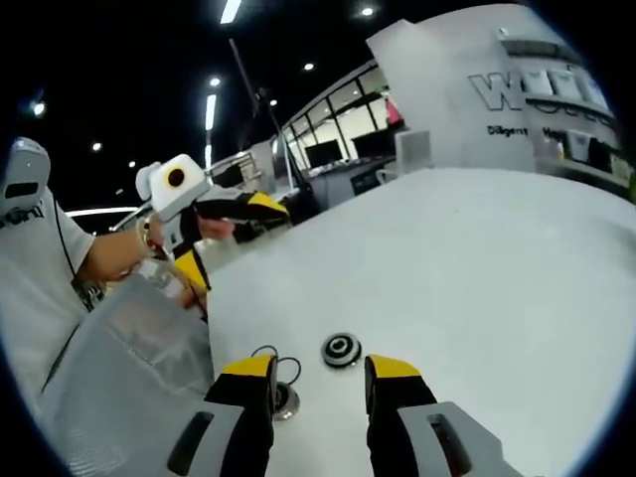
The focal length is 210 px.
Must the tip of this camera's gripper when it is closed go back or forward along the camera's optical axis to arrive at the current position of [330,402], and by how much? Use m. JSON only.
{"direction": "forward", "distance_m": 0.041}

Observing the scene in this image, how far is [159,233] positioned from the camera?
22.9 cm

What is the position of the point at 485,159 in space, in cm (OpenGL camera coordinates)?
(160.9, 91.0, -142.7)

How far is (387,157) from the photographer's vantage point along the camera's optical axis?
2148 millimetres

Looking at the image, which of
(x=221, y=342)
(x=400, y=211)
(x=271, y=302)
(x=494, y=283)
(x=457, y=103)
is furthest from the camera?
(x=457, y=103)

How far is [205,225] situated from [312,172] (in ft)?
8.49

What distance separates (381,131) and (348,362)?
132.74 inches

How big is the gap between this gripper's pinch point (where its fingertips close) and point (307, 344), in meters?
0.14

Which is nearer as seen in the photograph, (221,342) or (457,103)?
(221,342)

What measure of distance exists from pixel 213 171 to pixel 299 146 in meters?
2.34

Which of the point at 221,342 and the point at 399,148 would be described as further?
the point at 399,148

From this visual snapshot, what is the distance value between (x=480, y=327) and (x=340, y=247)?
341 mm

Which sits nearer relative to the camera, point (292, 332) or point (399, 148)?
point (292, 332)

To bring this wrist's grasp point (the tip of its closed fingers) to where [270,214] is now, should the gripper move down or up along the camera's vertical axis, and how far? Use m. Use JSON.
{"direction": "up", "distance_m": 0.108}

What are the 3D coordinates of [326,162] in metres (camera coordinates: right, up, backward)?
(0.077, 1.226, -2.675)

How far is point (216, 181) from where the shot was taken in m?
3.14

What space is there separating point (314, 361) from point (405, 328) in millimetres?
113

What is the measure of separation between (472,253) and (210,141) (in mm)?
4940

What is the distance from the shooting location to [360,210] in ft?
2.21

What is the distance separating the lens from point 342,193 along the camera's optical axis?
2.19 m

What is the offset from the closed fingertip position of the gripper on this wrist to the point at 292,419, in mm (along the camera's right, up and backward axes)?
(-32, -103, -32)

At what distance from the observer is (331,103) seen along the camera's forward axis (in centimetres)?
335.8

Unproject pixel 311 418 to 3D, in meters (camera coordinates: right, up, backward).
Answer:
(-0.009, -0.159, -0.154)

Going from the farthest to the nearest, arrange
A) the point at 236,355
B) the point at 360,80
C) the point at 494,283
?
the point at 360,80, the point at 236,355, the point at 494,283

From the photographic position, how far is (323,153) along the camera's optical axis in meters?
2.62

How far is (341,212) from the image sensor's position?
0.72 m

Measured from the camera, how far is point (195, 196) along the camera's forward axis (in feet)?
0.73
